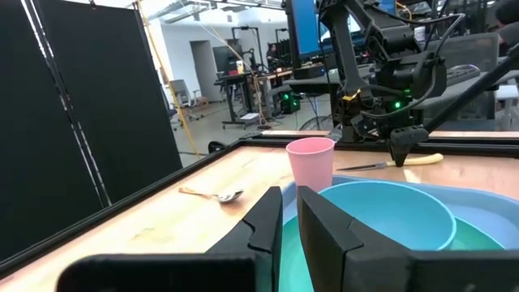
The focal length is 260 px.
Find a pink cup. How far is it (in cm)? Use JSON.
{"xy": [318, 165], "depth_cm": 43.3}
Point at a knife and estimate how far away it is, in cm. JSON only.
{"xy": [430, 159], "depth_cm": 55.9}
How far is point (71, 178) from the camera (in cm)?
206.7
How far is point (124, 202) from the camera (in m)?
0.61
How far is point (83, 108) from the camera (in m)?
2.09
